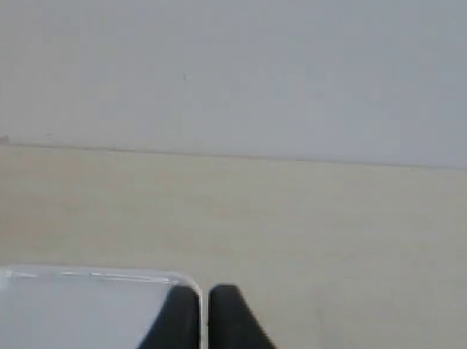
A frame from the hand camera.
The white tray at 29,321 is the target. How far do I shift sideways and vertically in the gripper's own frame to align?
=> 14 cm left and 21 cm down
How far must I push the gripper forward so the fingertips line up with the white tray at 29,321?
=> 30 cm
